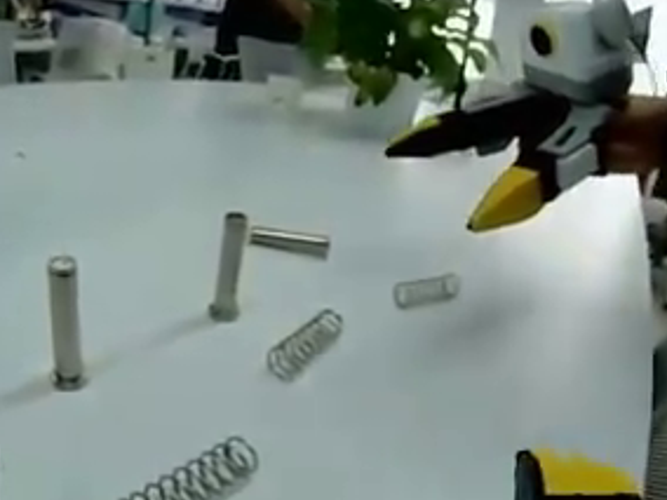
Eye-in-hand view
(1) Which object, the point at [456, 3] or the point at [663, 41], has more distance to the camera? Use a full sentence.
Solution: Measured from the camera, the farther of the point at [456, 3] and the point at [663, 41] is the point at [663, 41].
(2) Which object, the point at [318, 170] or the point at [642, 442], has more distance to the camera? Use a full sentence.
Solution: Measured from the camera, the farther of the point at [318, 170] and the point at [642, 442] is the point at [318, 170].
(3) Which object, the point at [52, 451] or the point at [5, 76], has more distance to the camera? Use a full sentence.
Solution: Measured from the camera, the farther of the point at [52, 451] and the point at [5, 76] is the point at [5, 76].
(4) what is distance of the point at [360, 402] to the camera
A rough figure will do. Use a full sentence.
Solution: The distance from the camera to the point at [360, 402] is 224 mm.
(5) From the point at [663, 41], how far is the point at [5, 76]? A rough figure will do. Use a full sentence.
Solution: distance from the point at [663, 41] to the point at [5, 76] is roughly 5001 mm
